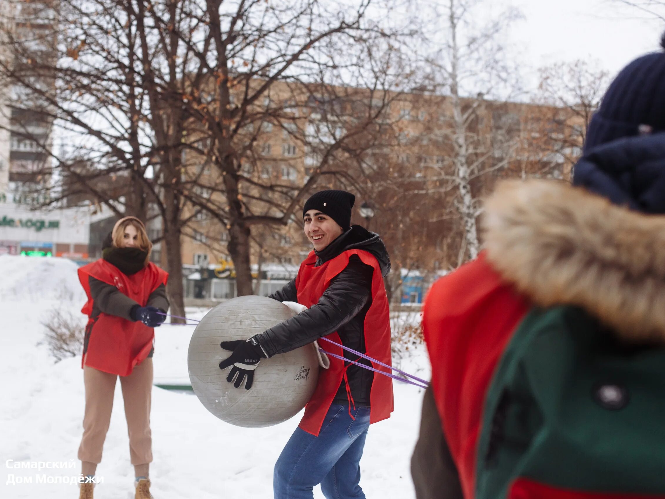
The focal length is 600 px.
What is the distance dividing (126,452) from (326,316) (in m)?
3.60

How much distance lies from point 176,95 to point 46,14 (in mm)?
4521

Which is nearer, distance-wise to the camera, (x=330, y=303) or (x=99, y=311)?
(x=330, y=303)

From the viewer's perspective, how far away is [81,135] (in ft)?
46.7

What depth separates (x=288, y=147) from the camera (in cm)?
2027

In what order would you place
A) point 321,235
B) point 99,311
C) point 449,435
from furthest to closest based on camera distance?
point 99,311, point 321,235, point 449,435

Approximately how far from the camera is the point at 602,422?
0.91 meters

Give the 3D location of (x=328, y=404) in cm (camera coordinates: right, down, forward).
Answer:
(-2, 74, 284)

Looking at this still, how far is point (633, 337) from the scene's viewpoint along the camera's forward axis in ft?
3.11

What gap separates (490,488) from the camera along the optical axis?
985 mm

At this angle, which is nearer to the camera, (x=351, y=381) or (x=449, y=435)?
(x=449, y=435)

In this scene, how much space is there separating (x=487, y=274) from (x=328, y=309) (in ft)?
5.49

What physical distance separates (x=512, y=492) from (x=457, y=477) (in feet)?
1.00

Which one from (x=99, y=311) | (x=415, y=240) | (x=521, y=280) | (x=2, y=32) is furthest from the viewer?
(x=415, y=240)

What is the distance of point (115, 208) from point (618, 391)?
14894 mm

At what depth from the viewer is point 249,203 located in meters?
23.5

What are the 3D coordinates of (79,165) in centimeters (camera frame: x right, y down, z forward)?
(-686, -227, 1611)

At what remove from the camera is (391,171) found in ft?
54.7

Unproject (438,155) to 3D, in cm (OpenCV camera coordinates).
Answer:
(490, -431, 2771)

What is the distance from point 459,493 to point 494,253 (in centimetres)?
53

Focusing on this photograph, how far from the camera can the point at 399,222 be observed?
20.6 metres

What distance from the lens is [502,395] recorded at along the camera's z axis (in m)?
0.98

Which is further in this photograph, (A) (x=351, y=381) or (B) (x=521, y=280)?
(A) (x=351, y=381)
